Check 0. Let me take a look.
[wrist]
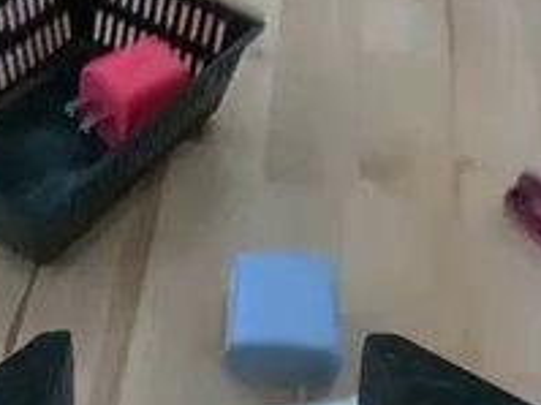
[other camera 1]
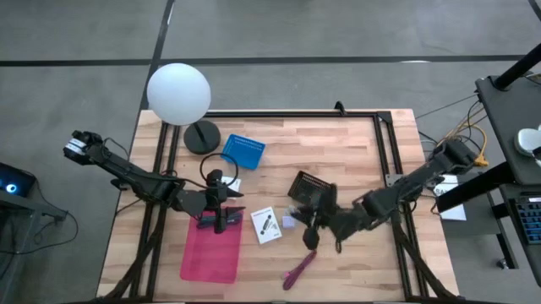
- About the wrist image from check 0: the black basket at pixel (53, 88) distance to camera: 428 millimeters
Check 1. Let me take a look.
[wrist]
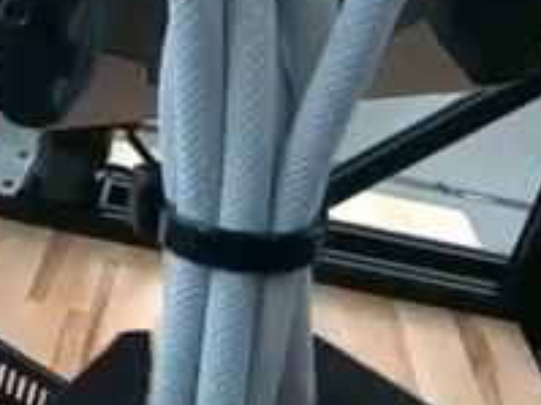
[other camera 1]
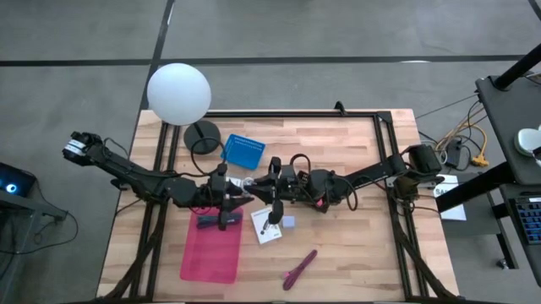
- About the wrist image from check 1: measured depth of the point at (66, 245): 641 millimeters
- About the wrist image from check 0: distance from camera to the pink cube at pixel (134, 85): 388 millimeters
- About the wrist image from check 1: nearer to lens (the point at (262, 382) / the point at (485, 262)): The point at (262, 382)
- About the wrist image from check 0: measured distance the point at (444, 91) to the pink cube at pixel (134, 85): 169 millimeters
